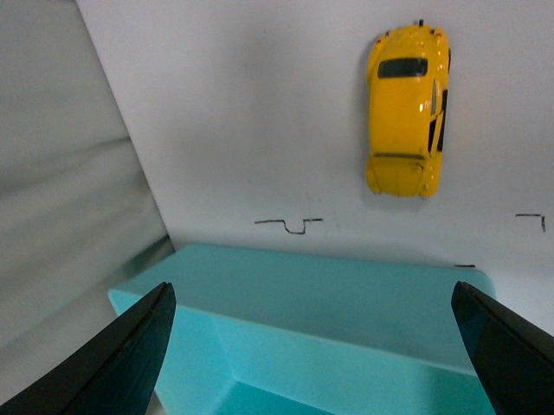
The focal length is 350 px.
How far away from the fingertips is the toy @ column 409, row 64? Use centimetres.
about 14.5 cm
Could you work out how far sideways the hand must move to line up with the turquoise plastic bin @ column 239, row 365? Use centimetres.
left by 5.9 cm
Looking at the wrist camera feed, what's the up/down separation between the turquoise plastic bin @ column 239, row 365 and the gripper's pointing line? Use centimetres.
down by 34.0 cm
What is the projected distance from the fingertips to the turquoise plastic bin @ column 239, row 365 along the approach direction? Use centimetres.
about 22.1 cm
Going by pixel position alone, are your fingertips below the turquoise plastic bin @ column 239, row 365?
no
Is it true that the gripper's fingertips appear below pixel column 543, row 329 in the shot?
no
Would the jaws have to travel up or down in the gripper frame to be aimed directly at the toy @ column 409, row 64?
up
